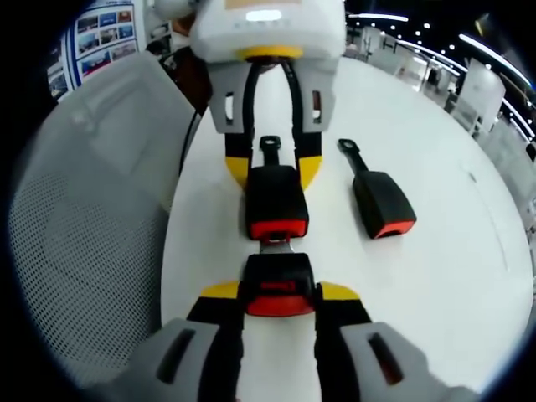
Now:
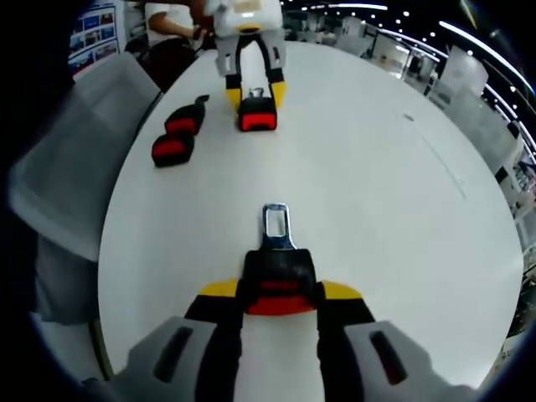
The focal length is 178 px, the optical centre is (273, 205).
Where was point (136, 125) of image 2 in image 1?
[167, 171]
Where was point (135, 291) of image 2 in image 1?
out of view
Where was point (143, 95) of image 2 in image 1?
[173, 118]
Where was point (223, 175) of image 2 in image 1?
hidden
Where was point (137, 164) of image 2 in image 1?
[194, 278]
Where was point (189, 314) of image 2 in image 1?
on the gripper
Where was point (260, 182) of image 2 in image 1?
[396, 324]
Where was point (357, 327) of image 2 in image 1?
on the gripper
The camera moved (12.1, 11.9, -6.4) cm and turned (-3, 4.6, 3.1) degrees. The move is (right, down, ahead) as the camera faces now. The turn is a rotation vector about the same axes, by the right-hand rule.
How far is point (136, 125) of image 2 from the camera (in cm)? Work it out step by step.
In image 1: (167, 171)
Lens distortion: too large to triangulate
Depth by eye ≈ 26.2 cm
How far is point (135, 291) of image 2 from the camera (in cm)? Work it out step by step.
In image 1: out of view, so can't triangulate
Depth by eye ≈ 11.4 cm
